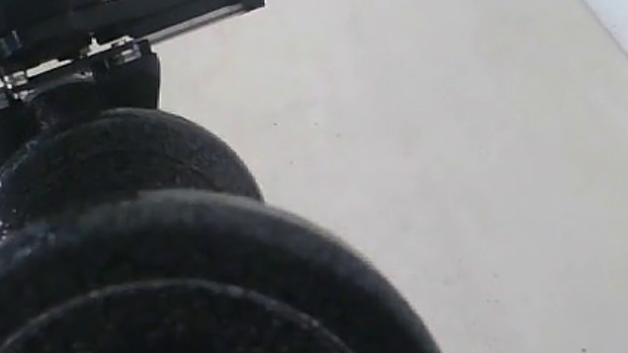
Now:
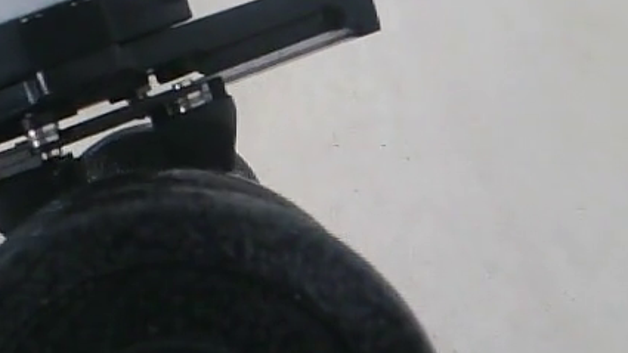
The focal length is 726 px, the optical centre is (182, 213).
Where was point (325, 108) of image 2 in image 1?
[263, 95]
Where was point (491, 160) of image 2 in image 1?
[407, 140]
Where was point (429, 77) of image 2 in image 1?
[356, 69]
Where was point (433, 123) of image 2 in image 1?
[358, 108]
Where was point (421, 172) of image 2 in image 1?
[345, 149]
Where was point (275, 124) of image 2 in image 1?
[218, 108]
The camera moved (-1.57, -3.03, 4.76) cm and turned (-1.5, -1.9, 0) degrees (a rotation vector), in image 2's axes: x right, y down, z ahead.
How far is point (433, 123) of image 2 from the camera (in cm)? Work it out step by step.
In image 1: (358, 108)
Lens distortion: small
Corrected for the turn = (358, 108) rotated by (1.5, 1.9, 0) degrees = (385, 88)
Shift in x = 385 - 433 = -48 px
Pixels from centre = 385 - 182 = 203 px
Depth = (focal length × move right - pixels from centre × move ahead) / shift = (726 × (-1.57) - 203 × 4.76) / (-48) = (-1139.82 - 966.28) / (-48) = -2106.1 / (-48) = 43.9 cm
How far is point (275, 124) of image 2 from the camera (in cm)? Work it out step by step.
In image 1: (218, 108)
Lens distortion: small
Corrected for the turn = (218, 108) rotated by (1.5, 1.9, 0) degrees = (242, 88)
Shift in y = 88 - 124 = -36 px
Pixels from centre = 88 - 213 = -125 px
Depth = (focal length × move down - pixels from centre × move ahead) / shift = (726 × (-3.03) - (-125) × 4.76) / (-36) = (-2199.78 - (-595)) / (-36) = -1604.78 / (-36) = 44.6 cm
